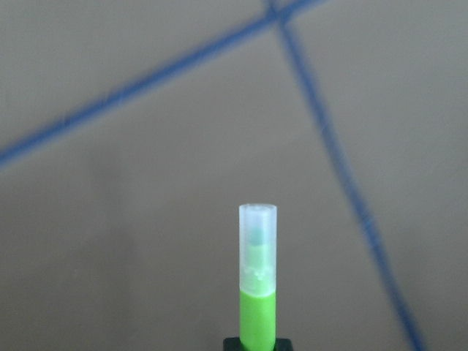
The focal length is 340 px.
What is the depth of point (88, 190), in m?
0.24
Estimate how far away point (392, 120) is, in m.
0.25
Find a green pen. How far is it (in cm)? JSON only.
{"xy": [257, 217], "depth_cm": 13.8}
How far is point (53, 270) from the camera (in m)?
0.25
